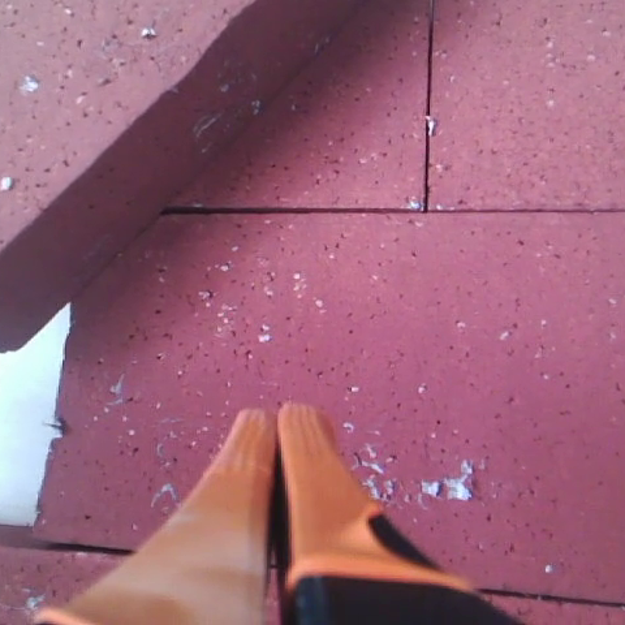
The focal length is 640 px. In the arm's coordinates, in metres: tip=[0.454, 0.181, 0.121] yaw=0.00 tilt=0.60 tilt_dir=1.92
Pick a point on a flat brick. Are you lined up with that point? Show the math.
Flat brick: pixel (416, 339)
Going straight down, the gripper lands at: (341, 441)
Error right in the image ≈ 0.025 m
Error up in the image ≈ 0.034 m
Image right, in the arm's axes = (cos(yaw), sin(yaw)) = (cos(0.00), sin(0.00)) = (1.000, 0.000)
Image up, in the arm's axes = (-sin(yaw), cos(yaw)) = (0.000, 1.000)
Move = error right · image right + error up · image up = 0.025 · (1.000, 0.000) + 0.034 · (0.000, 1.000) = (0.025, 0.034) m
New position = tip + move = (0.454, 0.181) + (0.025, 0.034) = (0.479, 0.215) m
Distance to move = √(0.025² + 0.034²) = 0.042 m
Lined up (within 0.02 m)? 0.042 ≥ 0.02, so no
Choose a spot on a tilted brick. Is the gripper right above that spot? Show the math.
Tilted brick: pixel (39, 117)
Going straight down, the gripper lands at: (341, 441)
Error right in the image ≈ -0.091 m
Error up in the image ≈ 0.101 m
Image right, in the arm's axes = (cos(yaw), sin(yaw)) = (cos(0.00), sin(0.00)) = (1.000, 0.000)
Image up, in the arm's axes = (-sin(yaw), cos(yaw)) = (0.000, 1.000)
Move = error right · image right + error up · image up = -0.091 · (1.000, 0.000) + 0.101 · (0.000, 1.000) = (-0.091, 0.101) m
New position = tip + move = (0.454, 0.181) + (-0.091, 0.101) = (0.363, 0.282) m
Distance to move = √((-0.091)² + 0.101²) = 0.136 m
Lined up (within 0.02 m)? 0.136 ≥ 0.02, so no
